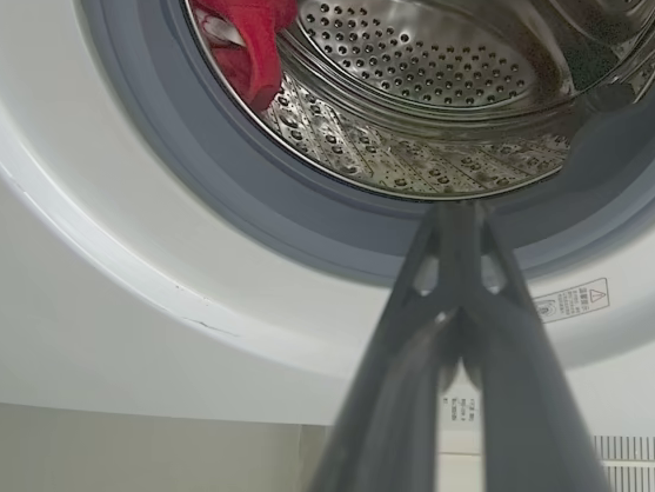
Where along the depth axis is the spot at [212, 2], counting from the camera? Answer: The z-distance from the camera to the spot at [212, 2] is 16.2 inches.
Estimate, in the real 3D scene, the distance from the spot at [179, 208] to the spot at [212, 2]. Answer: A straight line from the spot at [179, 208] to the spot at [212, 2] would be 5.7 inches long.
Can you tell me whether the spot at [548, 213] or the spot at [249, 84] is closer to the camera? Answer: In the depth comparison of the spot at [548, 213] and the spot at [249, 84], the closer one is the spot at [548, 213].
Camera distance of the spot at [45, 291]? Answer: By my estimate, the spot at [45, 291] is 17.4 inches from the camera.
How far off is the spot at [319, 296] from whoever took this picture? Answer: The range from the camera to the spot at [319, 296] is 16.4 inches.
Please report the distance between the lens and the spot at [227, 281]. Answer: The estimated depth of the spot at [227, 281] from the camera is 16.8 inches.
